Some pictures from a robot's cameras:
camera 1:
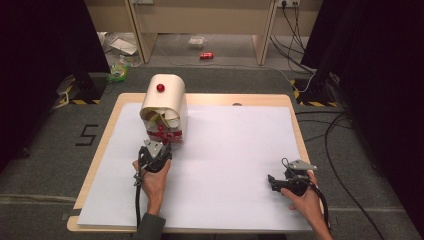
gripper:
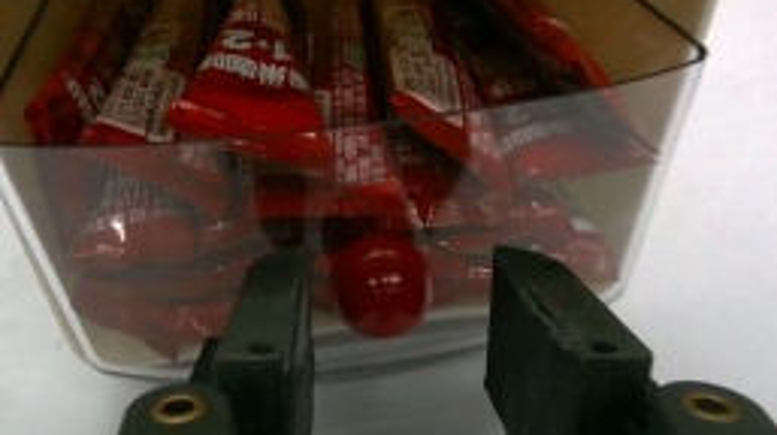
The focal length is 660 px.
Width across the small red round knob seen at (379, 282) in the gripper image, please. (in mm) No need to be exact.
13

